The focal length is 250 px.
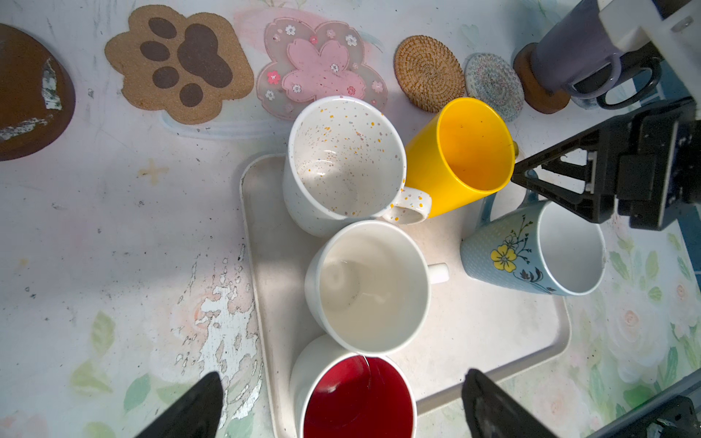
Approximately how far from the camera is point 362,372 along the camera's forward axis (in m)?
0.243

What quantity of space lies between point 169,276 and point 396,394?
21.2 centimetres

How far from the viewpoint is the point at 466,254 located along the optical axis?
287 millimetres

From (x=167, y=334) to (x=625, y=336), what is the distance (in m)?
0.603

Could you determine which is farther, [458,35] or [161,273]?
[458,35]

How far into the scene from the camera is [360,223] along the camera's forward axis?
162 mm

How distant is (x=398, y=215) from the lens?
0.229 meters

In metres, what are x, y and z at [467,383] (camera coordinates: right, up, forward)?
(0.046, -0.052, 0.090)

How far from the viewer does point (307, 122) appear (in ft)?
0.582

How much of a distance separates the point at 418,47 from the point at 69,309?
45.3 centimetres

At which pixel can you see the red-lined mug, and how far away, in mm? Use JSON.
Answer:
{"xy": [356, 398], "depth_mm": 237}

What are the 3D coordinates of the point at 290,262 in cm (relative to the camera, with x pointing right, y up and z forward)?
(-5.3, -2.8, 24.4)

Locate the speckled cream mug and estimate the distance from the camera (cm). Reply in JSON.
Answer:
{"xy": [345, 163], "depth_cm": 25.8}

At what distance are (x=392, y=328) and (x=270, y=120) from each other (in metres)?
0.224

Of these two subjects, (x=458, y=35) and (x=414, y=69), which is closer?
(x=414, y=69)

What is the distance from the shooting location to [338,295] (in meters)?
0.249

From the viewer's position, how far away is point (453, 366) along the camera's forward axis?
0.277 meters

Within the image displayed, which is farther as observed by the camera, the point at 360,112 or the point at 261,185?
the point at 261,185

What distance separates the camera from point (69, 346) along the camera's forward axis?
0.190m

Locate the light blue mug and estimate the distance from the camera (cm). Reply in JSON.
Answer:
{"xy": [532, 254], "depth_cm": 20.4}

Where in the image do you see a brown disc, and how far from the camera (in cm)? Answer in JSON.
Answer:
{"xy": [539, 95], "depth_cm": 37.7}

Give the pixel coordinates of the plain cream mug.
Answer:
[371, 289]
